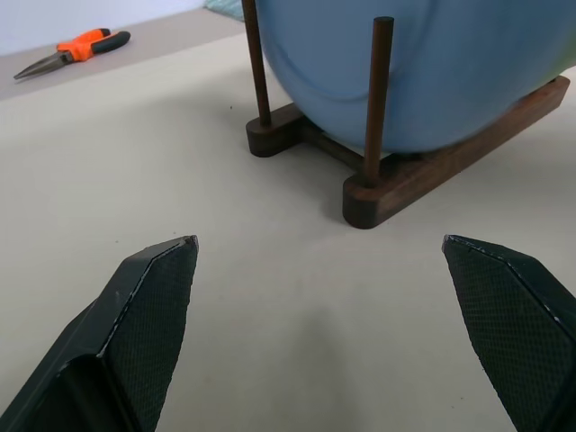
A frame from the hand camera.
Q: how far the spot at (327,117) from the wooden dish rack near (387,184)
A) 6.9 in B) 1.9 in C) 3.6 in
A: B)
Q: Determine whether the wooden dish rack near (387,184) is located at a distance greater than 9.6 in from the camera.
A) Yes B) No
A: B)
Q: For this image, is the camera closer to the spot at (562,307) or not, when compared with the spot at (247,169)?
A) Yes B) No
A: A)
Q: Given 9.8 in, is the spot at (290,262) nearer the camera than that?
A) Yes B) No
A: A)
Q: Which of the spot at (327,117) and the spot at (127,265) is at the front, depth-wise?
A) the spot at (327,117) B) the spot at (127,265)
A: B)
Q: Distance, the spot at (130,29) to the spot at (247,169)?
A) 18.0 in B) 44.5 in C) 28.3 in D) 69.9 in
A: A)
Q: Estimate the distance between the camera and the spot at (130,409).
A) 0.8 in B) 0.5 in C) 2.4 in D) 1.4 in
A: C)
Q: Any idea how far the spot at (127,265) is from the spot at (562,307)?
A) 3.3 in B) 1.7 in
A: A)
